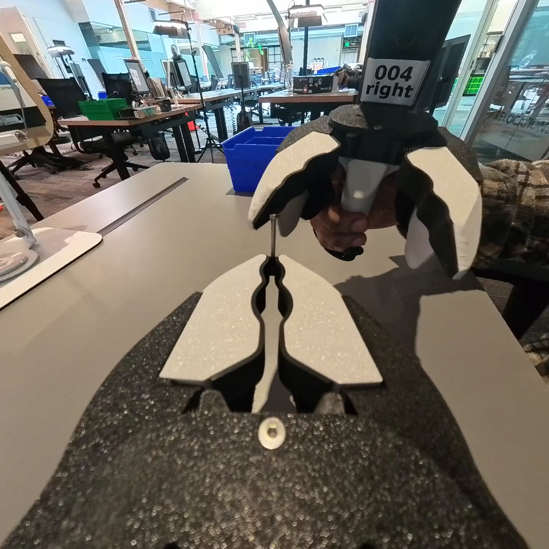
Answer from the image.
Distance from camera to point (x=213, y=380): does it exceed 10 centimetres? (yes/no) no
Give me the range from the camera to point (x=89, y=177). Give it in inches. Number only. 117.1
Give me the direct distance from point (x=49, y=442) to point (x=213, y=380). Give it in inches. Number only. 8.4
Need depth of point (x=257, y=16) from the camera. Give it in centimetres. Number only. 499.1
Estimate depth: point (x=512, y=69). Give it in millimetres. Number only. 2608
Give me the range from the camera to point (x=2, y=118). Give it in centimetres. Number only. 29.4
